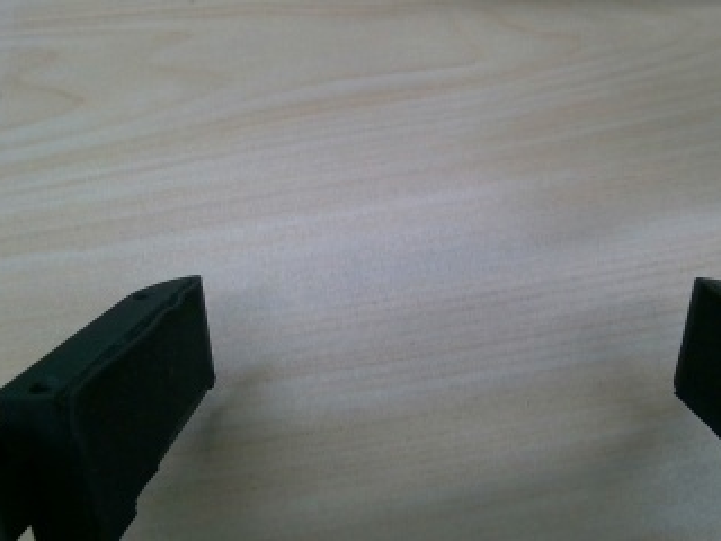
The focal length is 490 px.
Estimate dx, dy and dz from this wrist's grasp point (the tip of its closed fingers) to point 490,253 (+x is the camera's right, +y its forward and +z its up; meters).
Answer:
(0.013, 0.004, 0.012)

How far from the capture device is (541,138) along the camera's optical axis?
13.0cm

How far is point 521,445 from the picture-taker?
0.097 m

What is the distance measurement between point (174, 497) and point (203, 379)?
1.08 inches

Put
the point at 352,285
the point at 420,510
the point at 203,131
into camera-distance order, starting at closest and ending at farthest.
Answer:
the point at 420,510, the point at 352,285, the point at 203,131

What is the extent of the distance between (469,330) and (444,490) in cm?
3.4

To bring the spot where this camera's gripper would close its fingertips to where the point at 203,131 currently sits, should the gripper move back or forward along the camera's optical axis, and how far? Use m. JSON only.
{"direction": "forward", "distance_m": 0.027}

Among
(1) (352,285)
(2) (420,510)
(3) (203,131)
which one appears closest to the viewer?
(2) (420,510)

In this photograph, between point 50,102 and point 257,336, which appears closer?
point 257,336

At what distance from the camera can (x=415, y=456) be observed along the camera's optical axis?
9.7 cm

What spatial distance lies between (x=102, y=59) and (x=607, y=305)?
0.159 m

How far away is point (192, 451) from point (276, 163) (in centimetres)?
7.3

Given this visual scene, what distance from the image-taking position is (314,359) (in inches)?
4.27

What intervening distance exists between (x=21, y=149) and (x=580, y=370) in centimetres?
15.5

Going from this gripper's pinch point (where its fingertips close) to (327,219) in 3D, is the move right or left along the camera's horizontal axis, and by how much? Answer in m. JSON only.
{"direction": "left", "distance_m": 0.026}

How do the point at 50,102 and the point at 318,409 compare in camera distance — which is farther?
the point at 50,102

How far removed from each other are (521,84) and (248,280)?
0.094m

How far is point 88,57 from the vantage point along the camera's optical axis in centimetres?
15.4

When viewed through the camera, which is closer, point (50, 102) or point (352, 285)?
point (352, 285)

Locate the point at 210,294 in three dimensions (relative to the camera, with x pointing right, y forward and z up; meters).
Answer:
(-0.035, 0.117, -0.006)

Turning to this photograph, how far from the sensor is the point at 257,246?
0.122 m

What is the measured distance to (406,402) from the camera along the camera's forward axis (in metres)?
0.102

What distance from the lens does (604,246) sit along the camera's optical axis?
115 mm

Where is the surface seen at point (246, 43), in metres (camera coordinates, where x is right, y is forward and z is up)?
(-0.035, 0.153, 0.070)

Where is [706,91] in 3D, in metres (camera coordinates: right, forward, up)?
(0.099, 0.132, 0.051)

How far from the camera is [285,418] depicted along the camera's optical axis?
10.3 cm

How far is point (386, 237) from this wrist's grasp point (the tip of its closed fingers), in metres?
0.021
